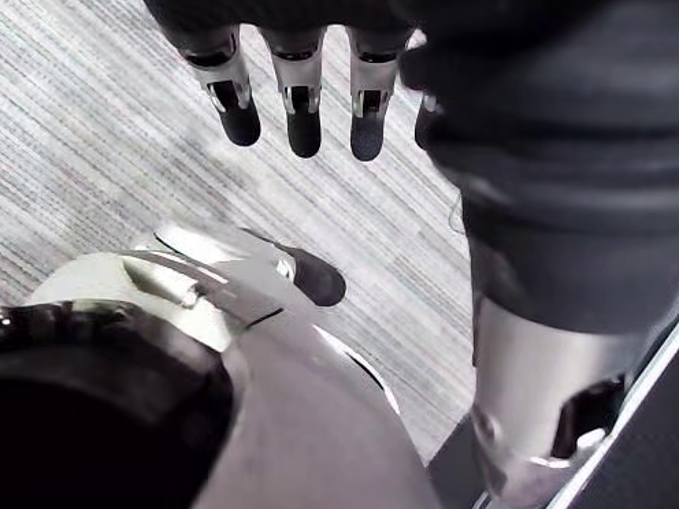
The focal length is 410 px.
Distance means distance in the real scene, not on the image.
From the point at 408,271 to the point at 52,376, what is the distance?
0.55 meters

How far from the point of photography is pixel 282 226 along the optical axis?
59.3 cm

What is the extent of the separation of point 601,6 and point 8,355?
0.15 m

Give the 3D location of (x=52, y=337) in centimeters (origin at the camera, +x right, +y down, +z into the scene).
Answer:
(-8.8, 2.5, 13.1)

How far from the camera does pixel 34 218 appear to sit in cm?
52.6

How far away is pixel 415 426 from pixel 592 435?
0.61m

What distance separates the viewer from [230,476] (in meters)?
0.10

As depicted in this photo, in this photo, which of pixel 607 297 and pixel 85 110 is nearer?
pixel 607 297

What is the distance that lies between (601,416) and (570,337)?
24 mm

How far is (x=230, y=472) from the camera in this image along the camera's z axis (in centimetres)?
10.2

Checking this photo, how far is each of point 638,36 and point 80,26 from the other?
0.66 metres

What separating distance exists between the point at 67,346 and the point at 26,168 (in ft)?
1.69

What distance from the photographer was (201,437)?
0.358 ft

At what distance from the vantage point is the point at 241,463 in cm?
10.5

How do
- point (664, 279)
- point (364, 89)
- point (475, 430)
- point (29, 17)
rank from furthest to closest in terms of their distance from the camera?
point (29, 17), point (364, 89), point (475, 430), point (664, 279)

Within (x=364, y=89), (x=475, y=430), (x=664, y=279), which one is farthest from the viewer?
(x=364, y=89)

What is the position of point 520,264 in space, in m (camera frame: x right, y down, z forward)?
(0.031, 0.002, 0.070)

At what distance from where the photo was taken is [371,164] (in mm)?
620

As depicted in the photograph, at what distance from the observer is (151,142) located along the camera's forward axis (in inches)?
21.68

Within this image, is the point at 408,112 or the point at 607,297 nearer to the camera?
the point at 607,297

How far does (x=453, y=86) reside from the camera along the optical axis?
0.196ft

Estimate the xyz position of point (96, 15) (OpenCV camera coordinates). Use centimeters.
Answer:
(-30.6, -30.1, 53.0)

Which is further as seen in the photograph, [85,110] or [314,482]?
[85,110]
